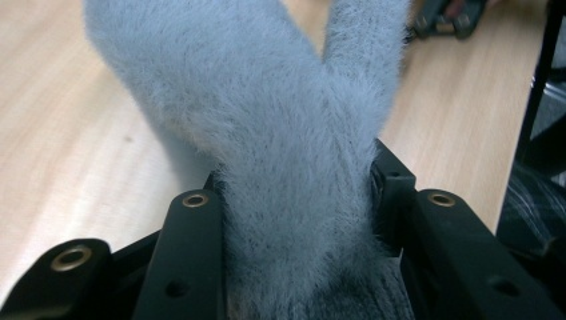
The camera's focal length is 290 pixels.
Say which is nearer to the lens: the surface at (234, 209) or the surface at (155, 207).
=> The surface at (234, 209), by the look of it.
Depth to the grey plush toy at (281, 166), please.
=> 8.8 cm, roughly.
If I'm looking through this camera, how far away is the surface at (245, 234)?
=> Roughly 8.2 cm from the viewpoint.
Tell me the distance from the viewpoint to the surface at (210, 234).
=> 6.5 cm.
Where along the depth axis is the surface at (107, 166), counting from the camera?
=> Roughly 17.5 cm.
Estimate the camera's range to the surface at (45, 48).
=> 19.7 cm or so.
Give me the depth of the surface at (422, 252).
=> Roughly 7.1 cm.
